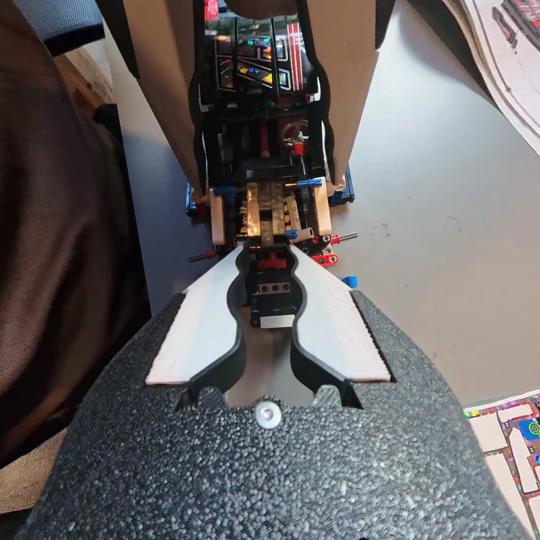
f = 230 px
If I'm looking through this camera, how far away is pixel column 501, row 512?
4.2 centimeters
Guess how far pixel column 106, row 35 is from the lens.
24.4 centimeters
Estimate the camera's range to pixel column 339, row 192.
17.5 centimeters
